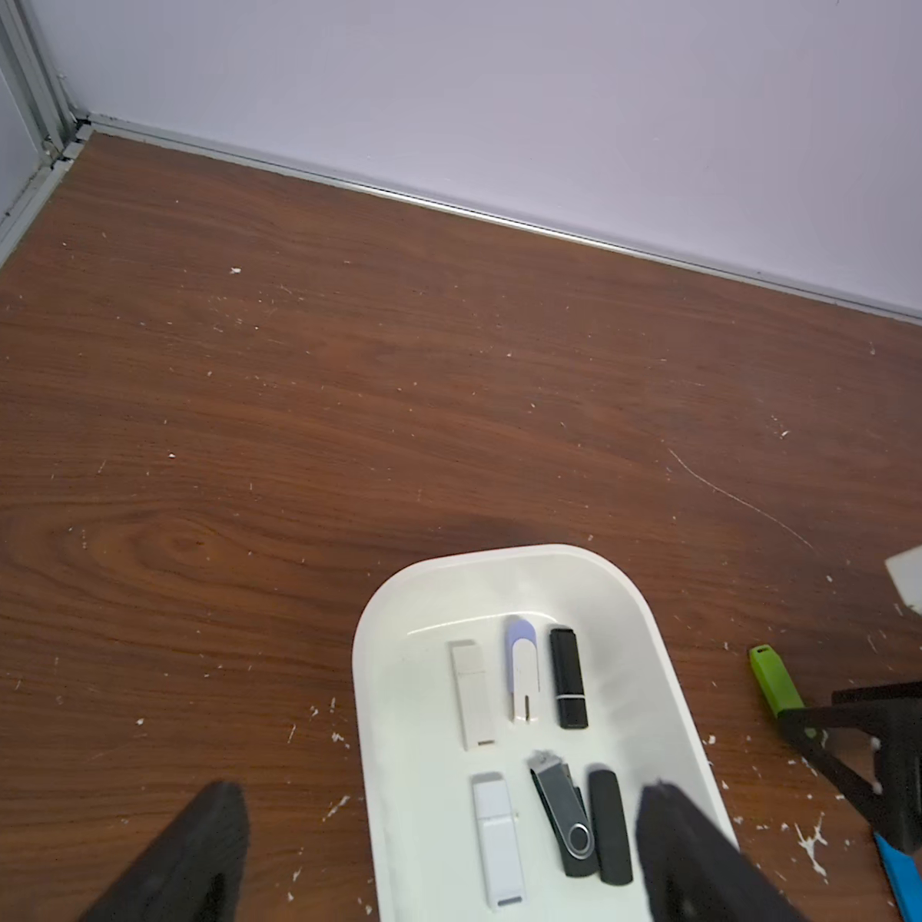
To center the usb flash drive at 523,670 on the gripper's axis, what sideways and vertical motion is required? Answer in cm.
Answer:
right 4.8 cm, then down 14.3 cm
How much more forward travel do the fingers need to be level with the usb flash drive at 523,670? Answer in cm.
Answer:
17.0 cm
